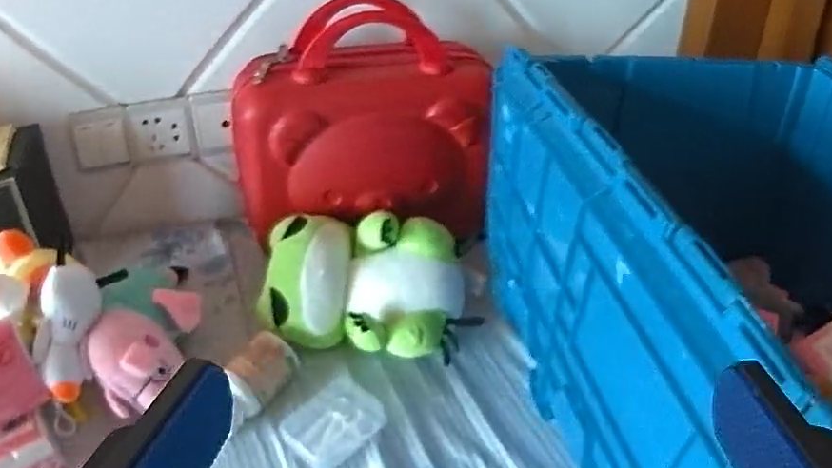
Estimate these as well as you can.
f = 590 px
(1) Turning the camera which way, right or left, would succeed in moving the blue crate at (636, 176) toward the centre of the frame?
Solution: Right
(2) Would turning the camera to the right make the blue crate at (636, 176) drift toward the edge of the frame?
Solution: No
